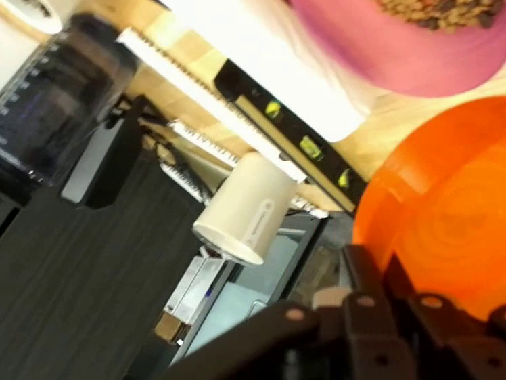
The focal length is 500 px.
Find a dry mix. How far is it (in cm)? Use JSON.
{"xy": [445, 5], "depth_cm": 27.4}
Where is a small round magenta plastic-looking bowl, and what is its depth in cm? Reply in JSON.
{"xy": [418, 61], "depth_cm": 30.1}
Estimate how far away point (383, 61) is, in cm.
31.0
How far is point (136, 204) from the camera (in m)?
1.146
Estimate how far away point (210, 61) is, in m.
0.491
